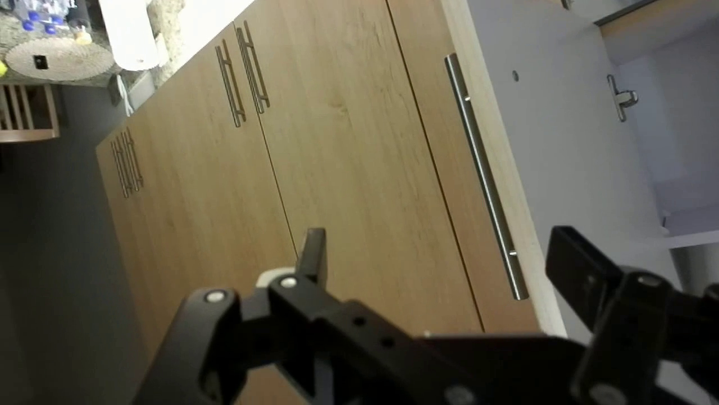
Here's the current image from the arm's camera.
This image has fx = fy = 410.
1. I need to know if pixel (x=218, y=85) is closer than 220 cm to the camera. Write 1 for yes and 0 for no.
1
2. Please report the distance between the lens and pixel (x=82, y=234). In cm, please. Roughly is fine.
~231 cm.
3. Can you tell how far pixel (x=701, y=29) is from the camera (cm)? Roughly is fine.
~66 cm.
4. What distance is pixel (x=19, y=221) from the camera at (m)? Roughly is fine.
~2.95 m.
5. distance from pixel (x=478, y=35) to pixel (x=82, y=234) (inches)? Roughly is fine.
~104 in.
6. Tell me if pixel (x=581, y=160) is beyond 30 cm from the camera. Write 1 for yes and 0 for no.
1
